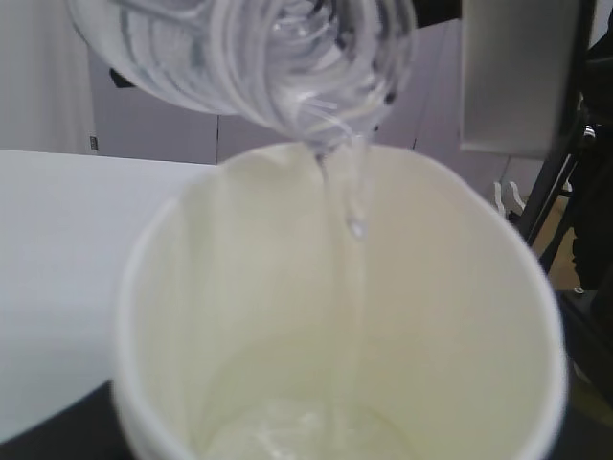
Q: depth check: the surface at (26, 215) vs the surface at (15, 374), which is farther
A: The surface at (26, 215)
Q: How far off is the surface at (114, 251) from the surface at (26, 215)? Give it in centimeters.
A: 8.9 centimeters
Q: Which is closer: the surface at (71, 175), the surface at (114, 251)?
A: The surface at (114, 251)
